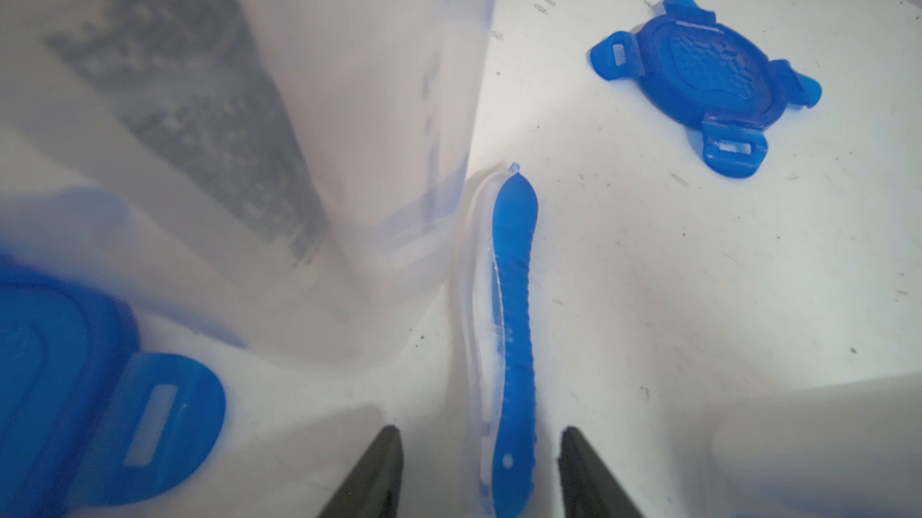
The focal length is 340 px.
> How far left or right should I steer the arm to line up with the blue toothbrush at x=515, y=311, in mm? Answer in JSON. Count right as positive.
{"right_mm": 16}
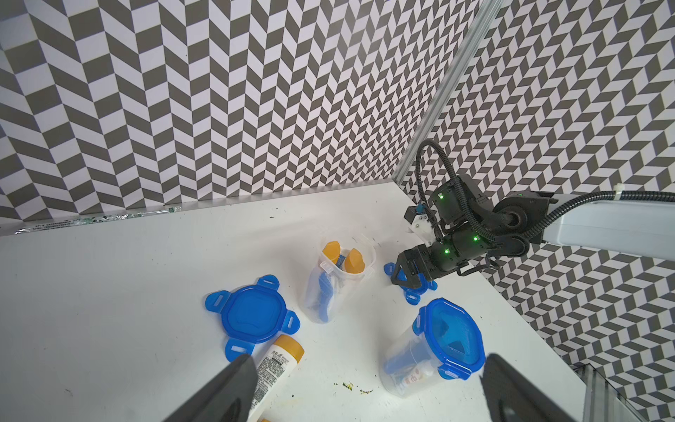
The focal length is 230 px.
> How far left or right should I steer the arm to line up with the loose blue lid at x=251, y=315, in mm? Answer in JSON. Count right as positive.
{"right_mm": -154}
